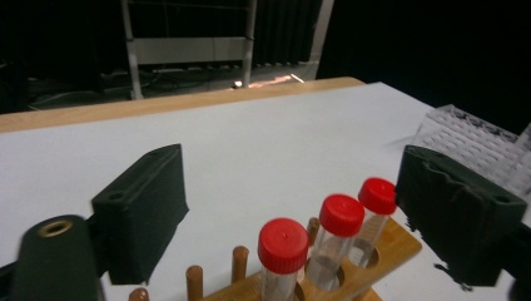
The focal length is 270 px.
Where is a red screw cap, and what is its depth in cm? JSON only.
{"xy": [377, 195], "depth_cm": 14.3}
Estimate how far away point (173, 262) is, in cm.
23.7
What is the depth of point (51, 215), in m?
0.259
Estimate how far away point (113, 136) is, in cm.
37.5
